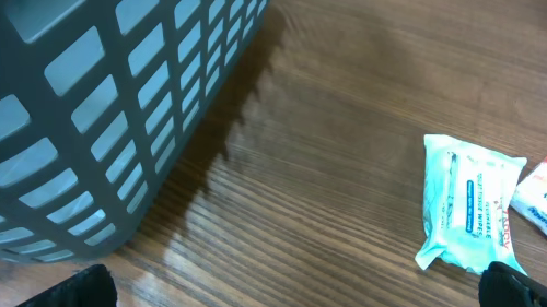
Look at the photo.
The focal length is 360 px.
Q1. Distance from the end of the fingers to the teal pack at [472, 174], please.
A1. approximately 22.9 centimeters

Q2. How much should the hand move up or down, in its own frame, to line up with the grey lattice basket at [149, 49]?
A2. 4.6 centimeters up

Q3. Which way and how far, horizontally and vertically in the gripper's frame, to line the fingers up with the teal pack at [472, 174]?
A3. 13.6 centimeters right and 6.2 centimeters down

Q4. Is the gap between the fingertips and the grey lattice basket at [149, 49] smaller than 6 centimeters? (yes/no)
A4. no

